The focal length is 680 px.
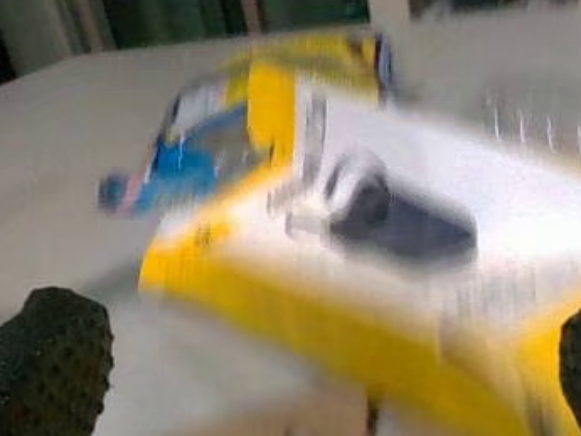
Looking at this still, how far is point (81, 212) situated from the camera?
360 millimetres

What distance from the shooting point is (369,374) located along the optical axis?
179mm

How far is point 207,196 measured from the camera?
339 mm

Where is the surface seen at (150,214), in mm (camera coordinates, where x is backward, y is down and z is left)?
(-339, -1, 70)

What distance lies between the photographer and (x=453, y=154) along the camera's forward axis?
231 mm

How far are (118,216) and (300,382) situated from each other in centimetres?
18.2

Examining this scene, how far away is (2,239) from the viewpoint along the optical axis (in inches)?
13.74

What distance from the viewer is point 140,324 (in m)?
0.243

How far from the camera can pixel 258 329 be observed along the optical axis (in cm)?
21.7

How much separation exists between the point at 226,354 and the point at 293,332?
2.6 cm

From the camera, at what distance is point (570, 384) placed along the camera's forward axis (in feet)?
0.307

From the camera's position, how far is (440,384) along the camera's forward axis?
161mm

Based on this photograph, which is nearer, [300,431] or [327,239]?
[300,431]

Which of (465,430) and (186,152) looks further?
(186,152)

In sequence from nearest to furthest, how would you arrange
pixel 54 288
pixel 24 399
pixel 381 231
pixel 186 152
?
pixel 24 399, pixel 54 288, pixel 381 231, pixel 186 152

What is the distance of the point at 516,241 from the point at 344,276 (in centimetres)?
5.2

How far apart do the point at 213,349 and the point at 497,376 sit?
100 mm

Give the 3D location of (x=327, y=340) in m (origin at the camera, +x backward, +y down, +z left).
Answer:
(-0.192, 0.035, -0.010)

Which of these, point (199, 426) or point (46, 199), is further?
point (46, 199)

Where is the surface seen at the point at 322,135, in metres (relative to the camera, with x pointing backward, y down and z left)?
(-0.274, -0.033, -0.012)

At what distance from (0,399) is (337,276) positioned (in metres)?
0.148

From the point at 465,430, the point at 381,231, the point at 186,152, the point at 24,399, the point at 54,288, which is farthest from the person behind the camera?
the point at 186,152

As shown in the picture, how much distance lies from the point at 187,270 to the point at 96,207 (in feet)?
0.450
